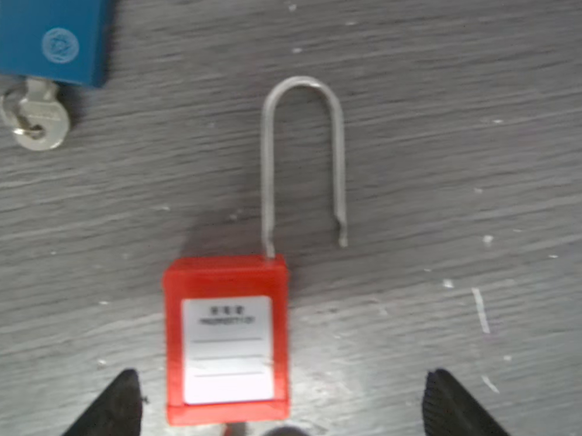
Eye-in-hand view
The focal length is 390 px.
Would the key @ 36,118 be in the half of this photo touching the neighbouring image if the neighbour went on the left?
yes
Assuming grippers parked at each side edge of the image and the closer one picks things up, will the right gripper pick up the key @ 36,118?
no
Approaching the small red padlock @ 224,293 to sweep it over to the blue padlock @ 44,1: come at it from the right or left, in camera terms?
right
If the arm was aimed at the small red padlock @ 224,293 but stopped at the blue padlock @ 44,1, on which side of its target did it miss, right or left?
left
